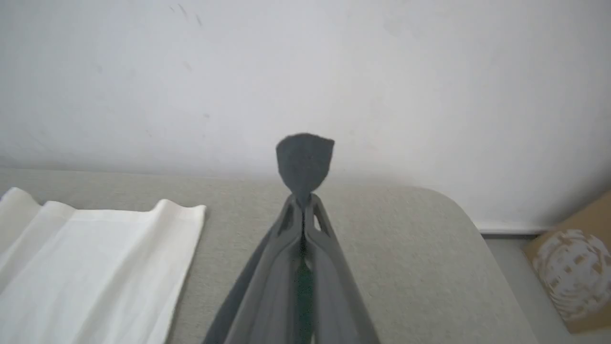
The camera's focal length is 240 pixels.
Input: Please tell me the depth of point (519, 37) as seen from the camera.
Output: around 12.8 inches
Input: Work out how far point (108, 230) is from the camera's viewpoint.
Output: around 11.5 inches
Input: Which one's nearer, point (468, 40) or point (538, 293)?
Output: point (468, 40)
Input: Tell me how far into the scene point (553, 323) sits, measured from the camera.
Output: around 22.7 inches
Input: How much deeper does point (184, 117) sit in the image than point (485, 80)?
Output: around 2.5 inches
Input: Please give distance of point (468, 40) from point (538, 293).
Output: around 28.4 inches
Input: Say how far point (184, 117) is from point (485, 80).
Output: around 20.7 inches
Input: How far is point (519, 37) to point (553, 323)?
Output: around 27.9 inches
